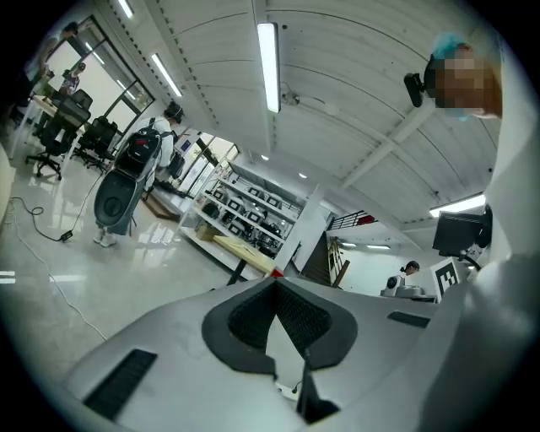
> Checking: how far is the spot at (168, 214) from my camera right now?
8.4 feet
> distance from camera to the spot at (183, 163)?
14.7 feet
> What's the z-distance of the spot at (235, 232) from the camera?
7.3 feet
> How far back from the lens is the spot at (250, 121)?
7.9 feet
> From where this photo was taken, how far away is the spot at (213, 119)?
9.4 feet
